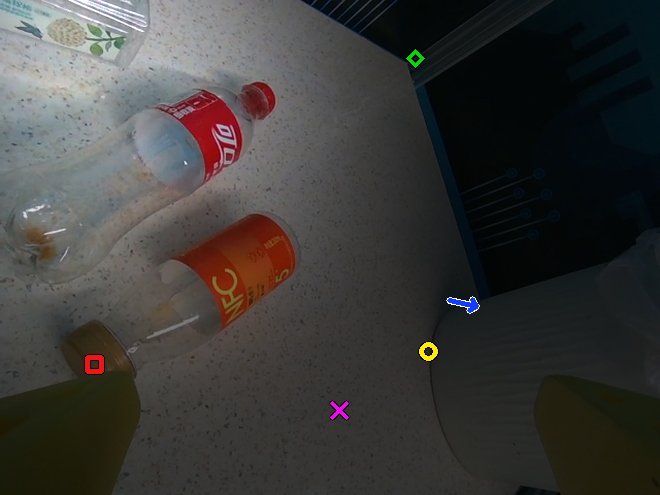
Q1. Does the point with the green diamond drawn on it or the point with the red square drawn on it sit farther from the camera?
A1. The point with the green diamond drawn on it.

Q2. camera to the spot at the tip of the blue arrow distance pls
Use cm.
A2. Approx. 50.9 cm.

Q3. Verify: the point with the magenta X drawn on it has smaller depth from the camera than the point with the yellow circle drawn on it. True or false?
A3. True.

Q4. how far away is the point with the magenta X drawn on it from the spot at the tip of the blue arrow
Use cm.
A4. Approx. 24.1 cm.

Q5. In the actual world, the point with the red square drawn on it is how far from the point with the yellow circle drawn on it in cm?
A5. Approx. 38.5 cm.

